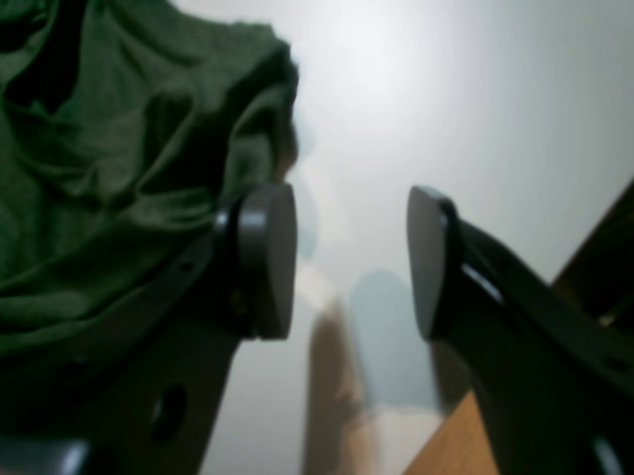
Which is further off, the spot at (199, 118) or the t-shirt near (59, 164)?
The t-shirt near (59, 164).
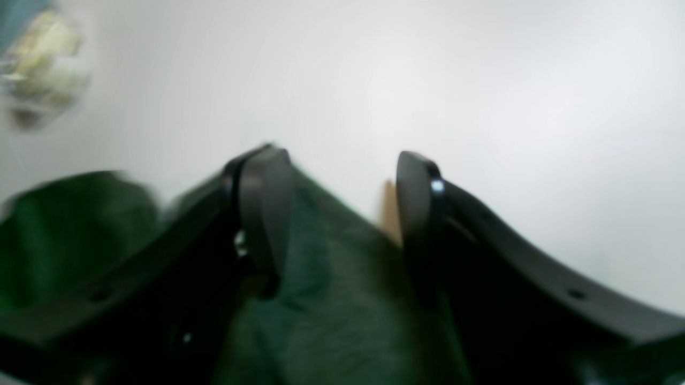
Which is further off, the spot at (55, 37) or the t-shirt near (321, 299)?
The spot at (55, 37).
